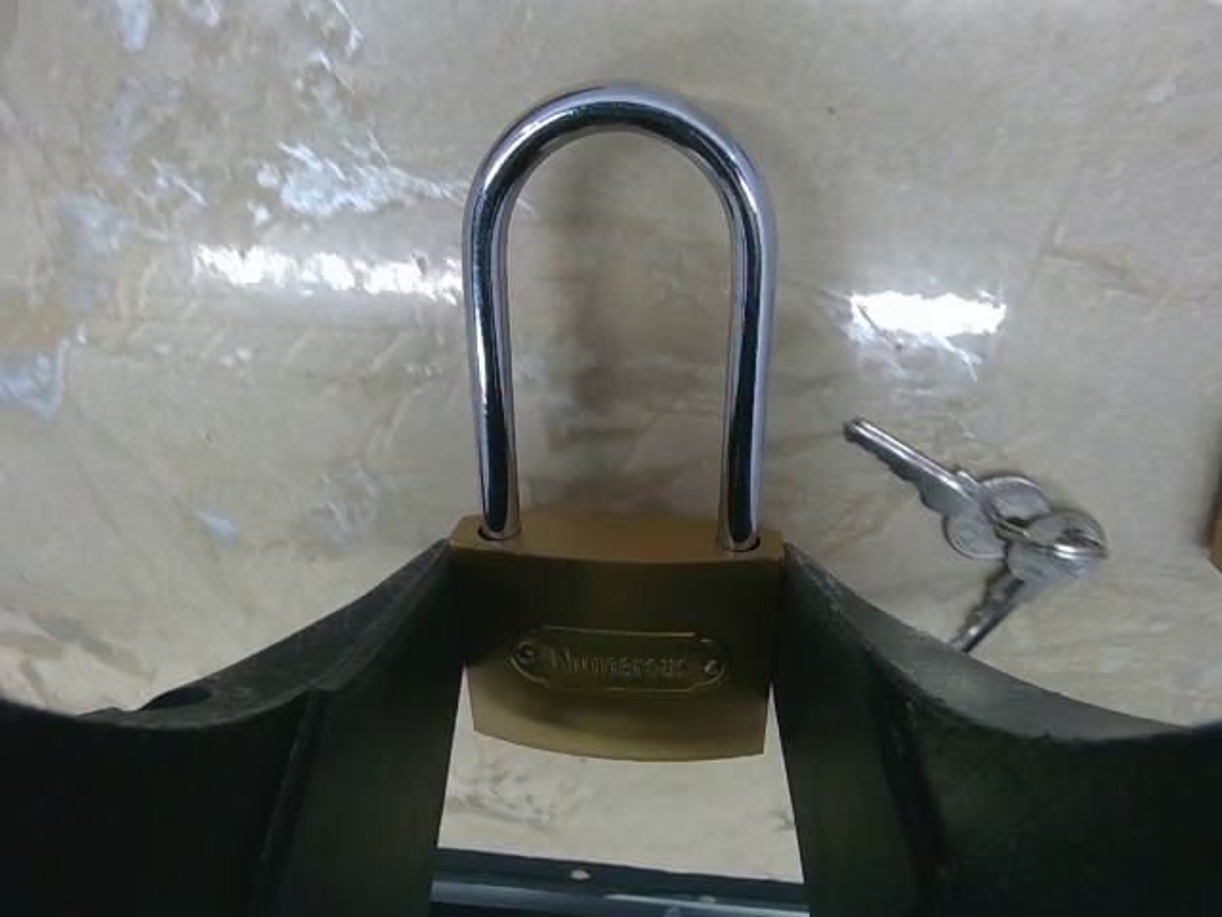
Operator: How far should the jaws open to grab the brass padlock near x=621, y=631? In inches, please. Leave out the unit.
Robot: 1.8
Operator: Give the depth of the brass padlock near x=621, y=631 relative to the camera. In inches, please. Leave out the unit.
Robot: 5.1
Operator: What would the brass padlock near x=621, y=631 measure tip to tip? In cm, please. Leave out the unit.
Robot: 11.2
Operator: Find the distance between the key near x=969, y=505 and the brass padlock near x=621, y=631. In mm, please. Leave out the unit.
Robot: 73
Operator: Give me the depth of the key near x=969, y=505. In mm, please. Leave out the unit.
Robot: 146
